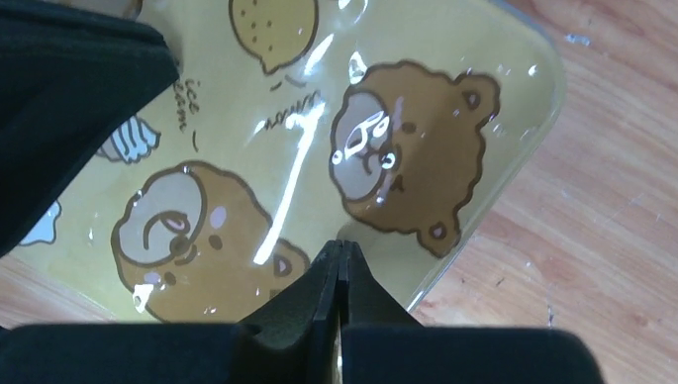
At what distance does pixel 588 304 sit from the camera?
8.16 inches

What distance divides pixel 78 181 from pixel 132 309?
0.058 m

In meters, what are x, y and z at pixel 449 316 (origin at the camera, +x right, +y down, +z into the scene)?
(0.061, 0.068, 0.230)

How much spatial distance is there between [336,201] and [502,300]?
124mm

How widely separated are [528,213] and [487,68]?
10.0 cm

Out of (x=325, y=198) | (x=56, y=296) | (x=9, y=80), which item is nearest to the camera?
(x=9, y=80)

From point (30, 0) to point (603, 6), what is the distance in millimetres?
183

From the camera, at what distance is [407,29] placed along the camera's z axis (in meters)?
0.121

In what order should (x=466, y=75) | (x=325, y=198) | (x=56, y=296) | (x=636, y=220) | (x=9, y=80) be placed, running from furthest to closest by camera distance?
1. (x=56, y=296)
2. (x=636, y=220)
3. (x=325, y=198)
4. (x=466, y=75)
5. (x=9, y=80)

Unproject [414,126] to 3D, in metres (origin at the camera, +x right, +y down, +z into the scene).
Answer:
(0.024, -0.020, 0.131)

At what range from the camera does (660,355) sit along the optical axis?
0.688 feet

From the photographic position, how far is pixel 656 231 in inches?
7.25

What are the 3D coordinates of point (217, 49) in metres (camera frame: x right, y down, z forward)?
(-0.039, -0.046, 0.139)

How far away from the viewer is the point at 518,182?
0.191 meters

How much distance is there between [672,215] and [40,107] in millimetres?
236

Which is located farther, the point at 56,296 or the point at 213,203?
the point at 56,296

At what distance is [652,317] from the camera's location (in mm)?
202

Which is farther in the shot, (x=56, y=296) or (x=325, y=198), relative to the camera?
(x=56, y=296)

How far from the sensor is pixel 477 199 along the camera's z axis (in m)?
0.133

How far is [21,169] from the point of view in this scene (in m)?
0.117

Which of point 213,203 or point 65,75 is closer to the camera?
point 65,75

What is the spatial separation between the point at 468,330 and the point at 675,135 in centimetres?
18.8

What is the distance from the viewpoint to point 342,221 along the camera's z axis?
0.148 metres
